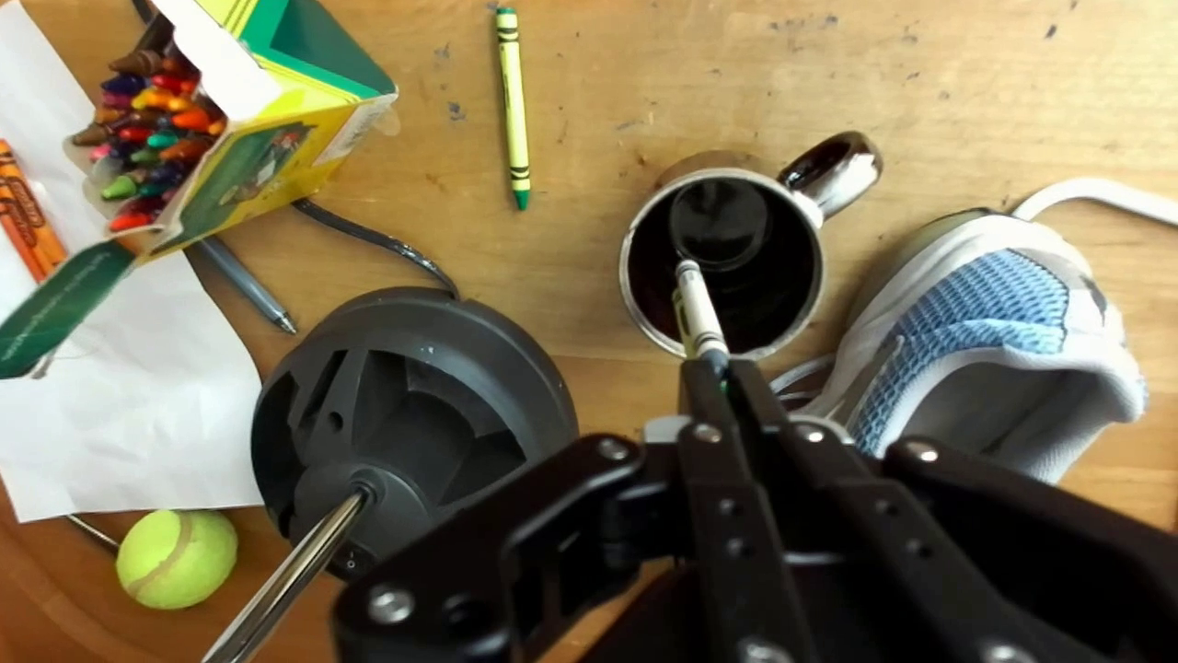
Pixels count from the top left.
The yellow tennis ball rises 58 mm from the table.
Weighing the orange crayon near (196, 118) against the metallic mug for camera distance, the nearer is the orange crayon.
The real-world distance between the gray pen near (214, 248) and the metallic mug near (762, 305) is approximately 289 mm.
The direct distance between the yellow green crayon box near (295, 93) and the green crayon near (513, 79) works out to 98 mm.
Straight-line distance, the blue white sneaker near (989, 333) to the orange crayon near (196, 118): 274 mm.
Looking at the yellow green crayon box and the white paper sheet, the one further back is the white paper sheet.
